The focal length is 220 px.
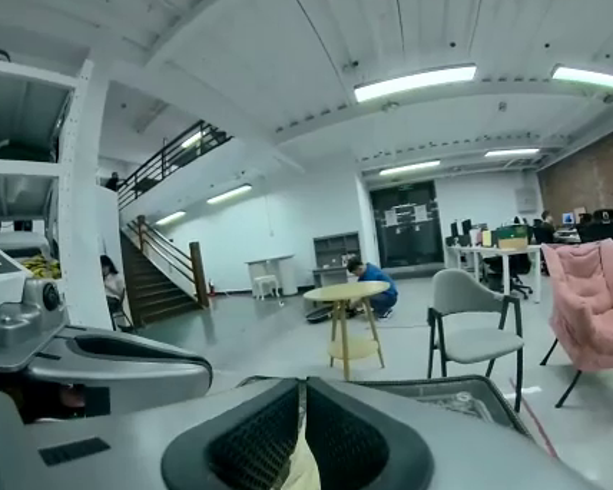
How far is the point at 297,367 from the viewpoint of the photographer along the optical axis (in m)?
1.731

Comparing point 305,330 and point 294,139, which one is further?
point 294,139

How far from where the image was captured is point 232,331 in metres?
2.234

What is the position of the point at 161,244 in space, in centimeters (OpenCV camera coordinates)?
(-347.2, -9.4, 465.9)

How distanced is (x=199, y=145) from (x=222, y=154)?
0.899 m

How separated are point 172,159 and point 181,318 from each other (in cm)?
350.6

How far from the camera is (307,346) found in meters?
2.176

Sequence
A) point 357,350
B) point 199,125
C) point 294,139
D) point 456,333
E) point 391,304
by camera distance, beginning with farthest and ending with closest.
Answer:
point 199,125
point 294,139
point 391,304
point 357,350
point 456,333

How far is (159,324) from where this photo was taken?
9.103 feet

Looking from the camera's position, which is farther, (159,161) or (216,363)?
(159,161)

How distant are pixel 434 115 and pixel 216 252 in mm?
5111

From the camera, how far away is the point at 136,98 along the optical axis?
315.0cm

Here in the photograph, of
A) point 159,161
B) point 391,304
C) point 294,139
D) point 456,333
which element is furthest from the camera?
point 159,161

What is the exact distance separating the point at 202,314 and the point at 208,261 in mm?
2118

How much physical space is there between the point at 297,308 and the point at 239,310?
914 mm

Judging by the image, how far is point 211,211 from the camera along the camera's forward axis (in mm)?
5102

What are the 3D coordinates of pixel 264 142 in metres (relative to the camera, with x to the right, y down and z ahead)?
(-0.593, -1.476, 2.999)

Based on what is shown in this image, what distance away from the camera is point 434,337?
102.4 centimetres

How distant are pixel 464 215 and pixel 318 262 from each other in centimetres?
390.3

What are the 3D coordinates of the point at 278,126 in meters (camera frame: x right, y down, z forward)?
(-0.397, -1.737, 3.036)

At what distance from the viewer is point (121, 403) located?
0.230 feet

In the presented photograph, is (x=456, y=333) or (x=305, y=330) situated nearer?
(x=456, y=333)

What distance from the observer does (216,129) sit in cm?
385.7
